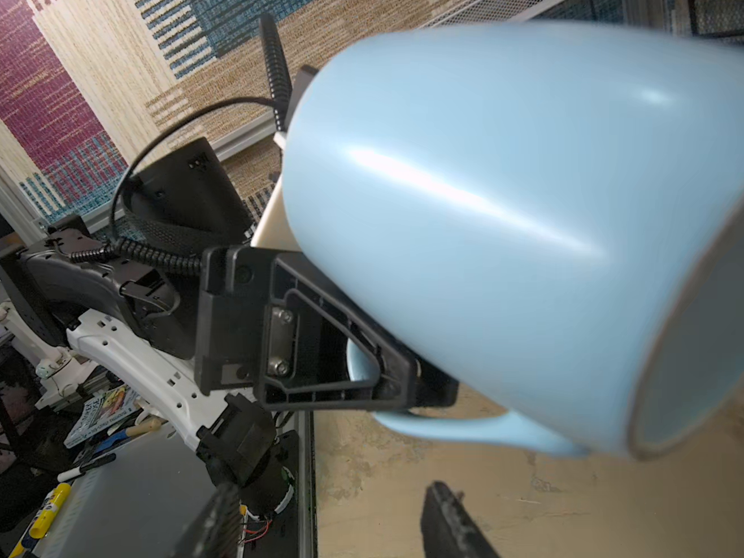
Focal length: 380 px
> What left-right shift would put the TCP in line with the light blue mug (m)?
right 0.035m
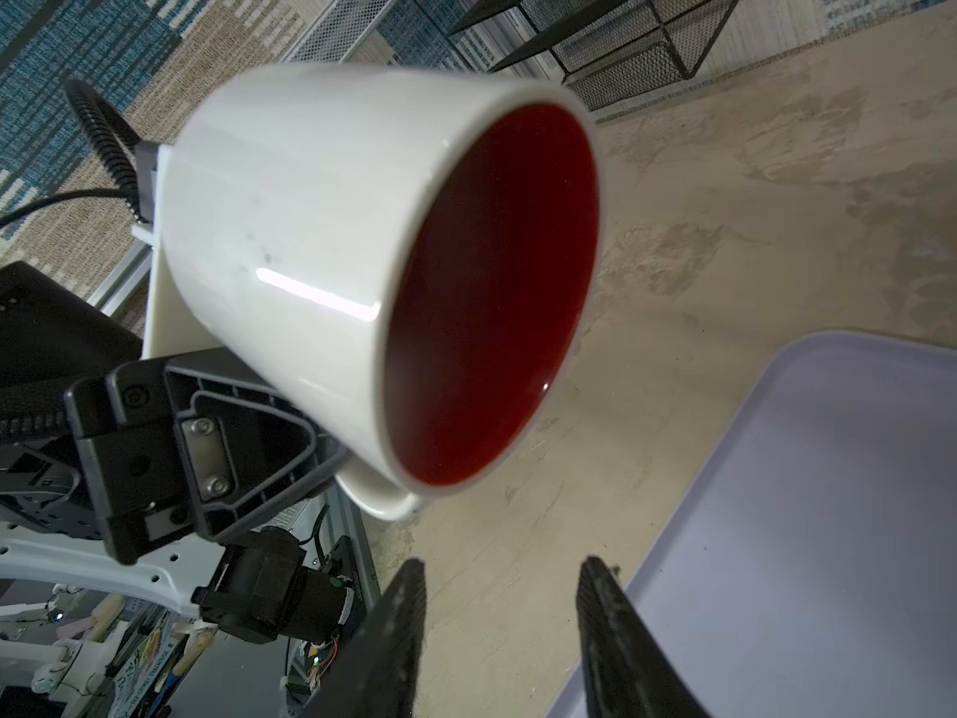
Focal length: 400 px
> What left-right shift would put the TCP in line with the lilac tray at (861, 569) (m)?
right 0.174m
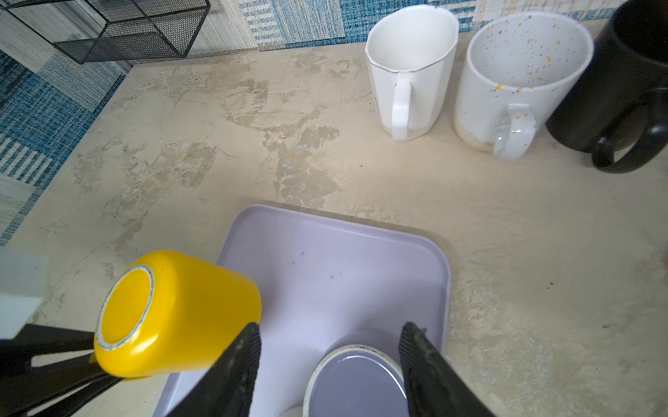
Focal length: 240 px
> What left-right shift would put the TCP in line with the lilac tray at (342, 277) (m)?
right 0.016m
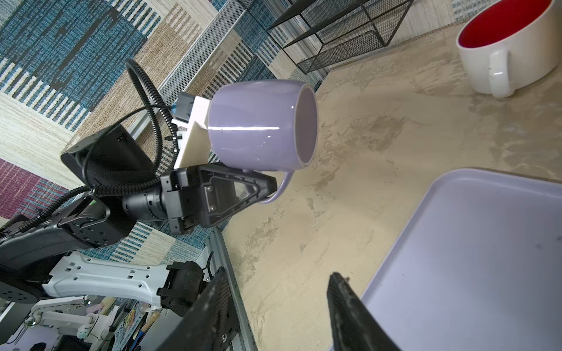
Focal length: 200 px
> What left-right shift would put the TCP in line with the mug at (262, 125) (m)?
left 0.011m
